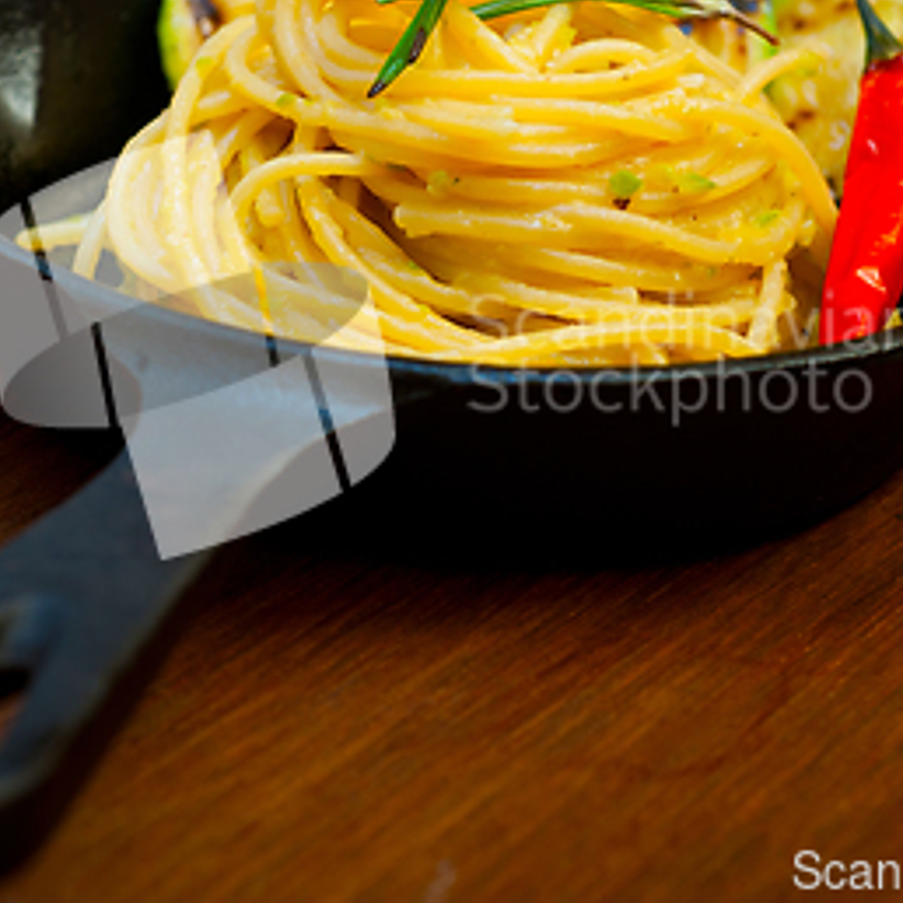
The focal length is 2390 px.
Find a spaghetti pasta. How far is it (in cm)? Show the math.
Pixel: (474, 183)
Edge pixels: (124, 155), (831, 211)
Span in the image = √((831 - 124)² + (211 - 155)²) = 709 px
True span ≈ 10.0 cm
Depth = focal length · true span / span in the image = 2390 · 10.0 / 709 = 33.7 cm
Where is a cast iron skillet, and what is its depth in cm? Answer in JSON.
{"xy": [449, 432], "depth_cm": 28.4}
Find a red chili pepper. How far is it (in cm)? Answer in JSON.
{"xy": [876, 173], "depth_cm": 34.8}
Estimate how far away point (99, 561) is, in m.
0.259
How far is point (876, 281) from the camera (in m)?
0.341
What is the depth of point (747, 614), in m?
0.310
